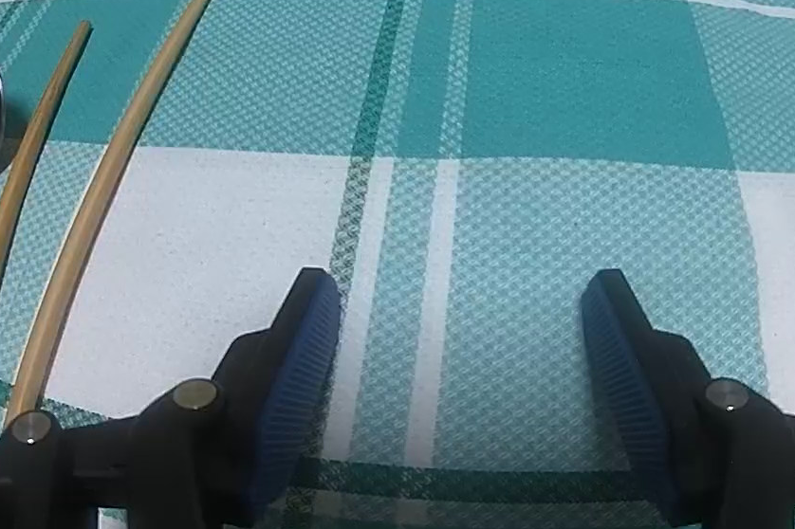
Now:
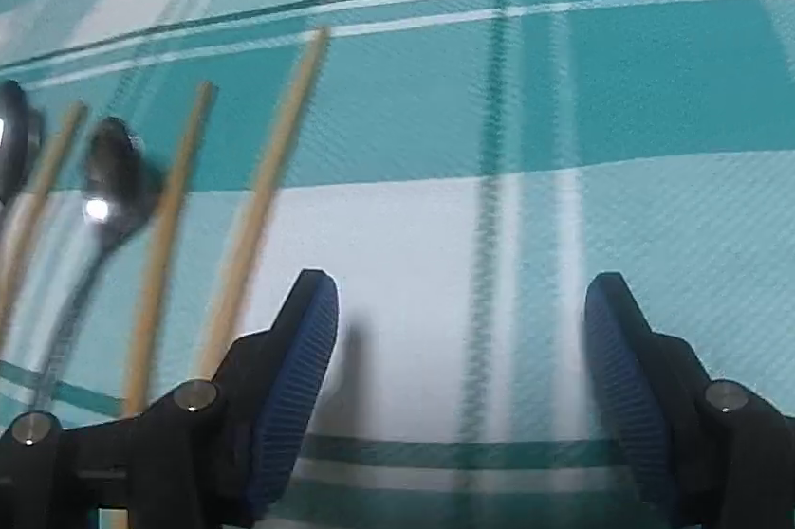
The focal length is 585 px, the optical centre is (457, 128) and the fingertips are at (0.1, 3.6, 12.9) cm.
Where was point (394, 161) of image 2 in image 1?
[262, 129]
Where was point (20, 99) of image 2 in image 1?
out of view
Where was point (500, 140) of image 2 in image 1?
[379, 119]
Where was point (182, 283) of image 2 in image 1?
[29, 239]
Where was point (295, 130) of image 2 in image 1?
[165, 84]
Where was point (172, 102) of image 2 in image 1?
[46, 41]
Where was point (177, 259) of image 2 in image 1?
[28, 211]
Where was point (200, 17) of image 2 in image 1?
out of view
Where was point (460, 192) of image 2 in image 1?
[327, 172]
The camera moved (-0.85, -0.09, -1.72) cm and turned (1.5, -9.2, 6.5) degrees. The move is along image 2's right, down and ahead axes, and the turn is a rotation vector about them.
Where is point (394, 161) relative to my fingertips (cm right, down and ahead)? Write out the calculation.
Match in image 1: (262, 129)
Lens distortion: too large to triangulate
Estimated depth ≈ 17.7 cm
Right of the camera = (x - centre x) · depth / focal length = (394 - 457) · 17.7 / 585 = -1.9 cm
Down from the camera = (y - centre y) · depth / focal length = (161 - 128) · 17.7 / 585 = 1.0 cm
Offset = (right, down, depth) - fingertips = (-1.9, 1.0, 17.7) - (0.1, 3.6, 12.9) = (-2.0, -2.6, 4.8) cm
Between the fingers? no
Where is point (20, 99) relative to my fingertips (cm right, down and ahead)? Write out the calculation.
Match in image 1: out of view, so can't triangulate
Estimated depth ≈ 22.0 cm
Right of the camera ≈ -20.8 cm
Down from the camera ≈ -1.4 cm
Offset = (right, down, depth) - fingertips = (-20.8, -1.4, 22.0) - (0.1, 3.6, 12.9) = (-20.9, -5.0, 9.1) cm
Between the fingers? no
